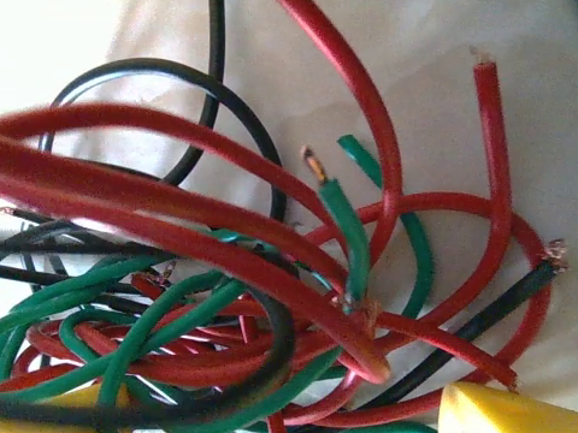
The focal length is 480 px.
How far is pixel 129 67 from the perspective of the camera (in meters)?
0.114

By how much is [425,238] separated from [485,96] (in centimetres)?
2.8

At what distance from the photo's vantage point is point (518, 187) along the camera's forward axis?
0.270 ft

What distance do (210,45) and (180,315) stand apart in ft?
0.189

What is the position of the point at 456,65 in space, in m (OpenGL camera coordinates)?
(0.029, 0.026, -0.082)

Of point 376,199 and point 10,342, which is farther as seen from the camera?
point 10,342

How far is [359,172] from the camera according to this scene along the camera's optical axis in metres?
0.095

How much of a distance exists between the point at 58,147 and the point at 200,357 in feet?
0.271

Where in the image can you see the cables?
(201, 319)

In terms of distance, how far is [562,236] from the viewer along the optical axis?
81 millimetres

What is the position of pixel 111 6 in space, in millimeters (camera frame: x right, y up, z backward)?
(-43, 51, -114)

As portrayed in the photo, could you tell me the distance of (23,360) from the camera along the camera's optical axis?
0.119 meters

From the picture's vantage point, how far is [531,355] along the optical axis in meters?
0.088

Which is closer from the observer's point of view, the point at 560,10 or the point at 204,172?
the point at 560,10

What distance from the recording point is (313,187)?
3.98 inches

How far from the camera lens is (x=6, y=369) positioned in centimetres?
11.7

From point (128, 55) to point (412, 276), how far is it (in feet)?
0.277
